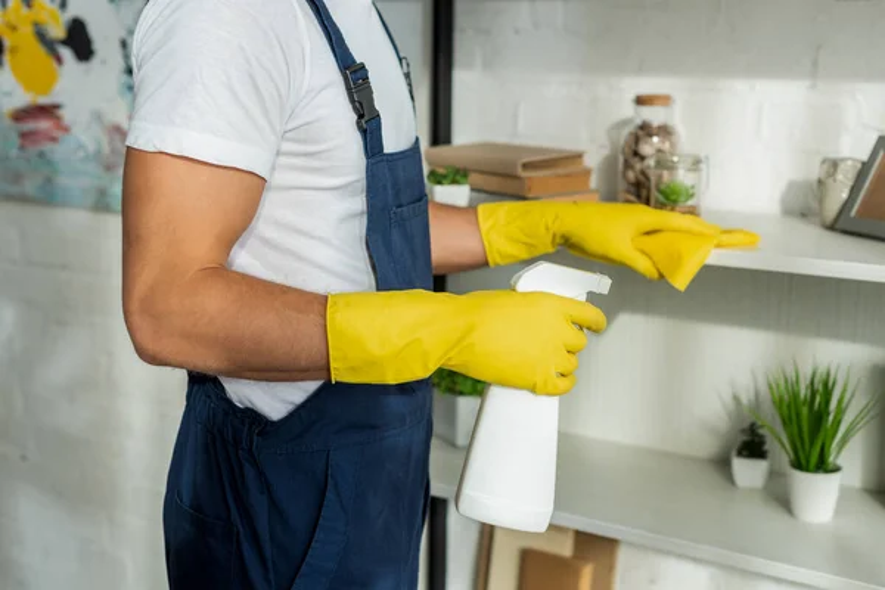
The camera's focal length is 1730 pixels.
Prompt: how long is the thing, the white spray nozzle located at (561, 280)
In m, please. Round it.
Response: 0.1 metres.

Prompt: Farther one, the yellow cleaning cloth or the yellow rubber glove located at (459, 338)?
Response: The yellow cleaning cloth.

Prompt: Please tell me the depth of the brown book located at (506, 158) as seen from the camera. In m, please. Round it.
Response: 2.0 metres.

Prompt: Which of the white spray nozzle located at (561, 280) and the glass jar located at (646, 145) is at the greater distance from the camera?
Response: The glass jar.

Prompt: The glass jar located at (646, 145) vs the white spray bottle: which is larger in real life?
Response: The white spray bottle.

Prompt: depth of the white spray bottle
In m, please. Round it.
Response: 1.6 metres.

